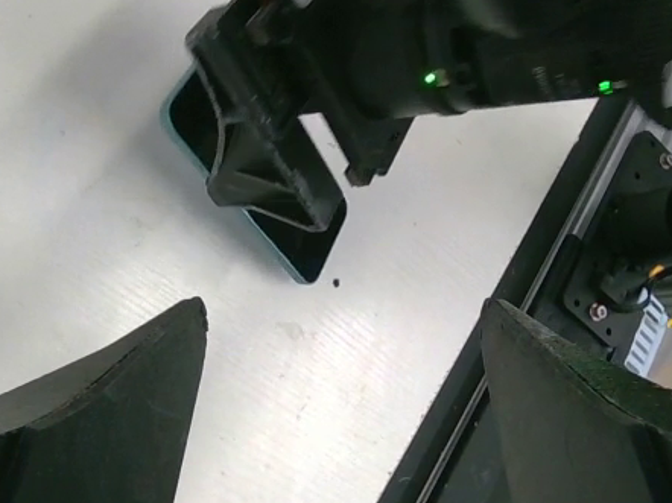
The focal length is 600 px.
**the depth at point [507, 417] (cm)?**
12.6 centimeters.

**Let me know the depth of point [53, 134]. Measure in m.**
0.349 meters.

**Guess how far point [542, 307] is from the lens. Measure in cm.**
46.7 centimeters.

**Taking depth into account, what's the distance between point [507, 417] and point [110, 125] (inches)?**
12.3 inches.

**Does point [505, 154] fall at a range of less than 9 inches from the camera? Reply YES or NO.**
NO.

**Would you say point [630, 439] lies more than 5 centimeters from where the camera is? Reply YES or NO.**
YES.

